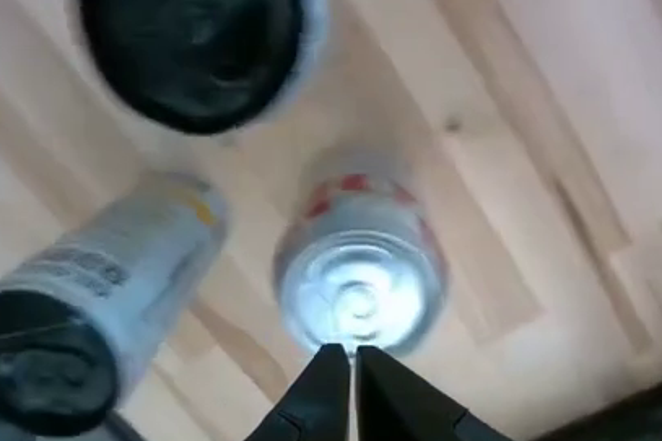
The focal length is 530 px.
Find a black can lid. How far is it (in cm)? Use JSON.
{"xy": [195, 51], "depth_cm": 12.3}
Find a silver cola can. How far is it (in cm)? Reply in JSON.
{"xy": [62, 327], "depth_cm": 16.2}
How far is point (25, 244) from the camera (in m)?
0.32
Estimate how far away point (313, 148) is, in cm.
28.3
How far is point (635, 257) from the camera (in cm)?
29.2
